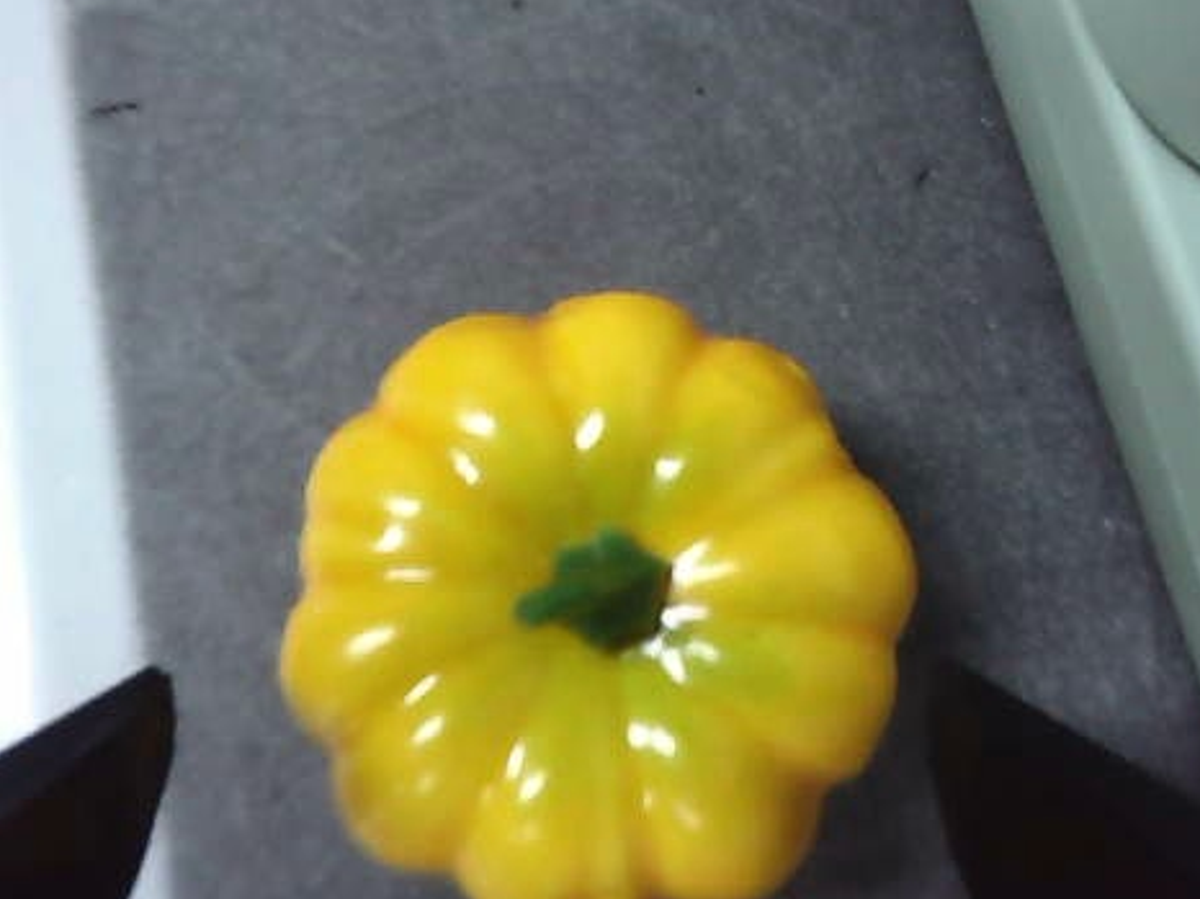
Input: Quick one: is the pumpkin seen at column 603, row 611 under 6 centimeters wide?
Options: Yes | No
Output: No
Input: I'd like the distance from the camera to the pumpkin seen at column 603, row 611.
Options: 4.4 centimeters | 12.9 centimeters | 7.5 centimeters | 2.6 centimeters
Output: 12.9 centimeters
